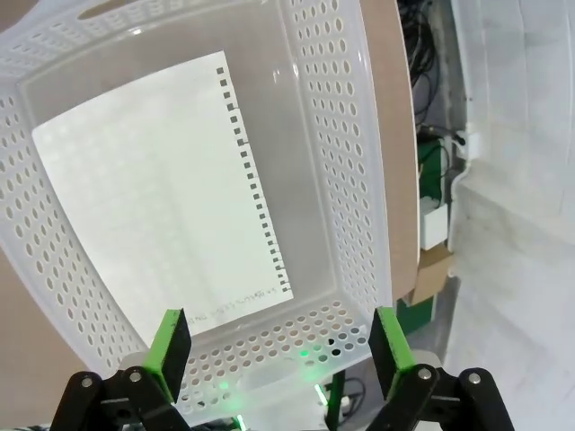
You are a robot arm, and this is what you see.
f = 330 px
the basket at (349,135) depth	0.19 metres
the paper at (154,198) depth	0.21 metres
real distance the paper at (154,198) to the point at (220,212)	0.05 metres
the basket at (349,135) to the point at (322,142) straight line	0.04 metres
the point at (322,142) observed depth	0.23 metres
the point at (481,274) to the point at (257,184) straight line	1.45 metres
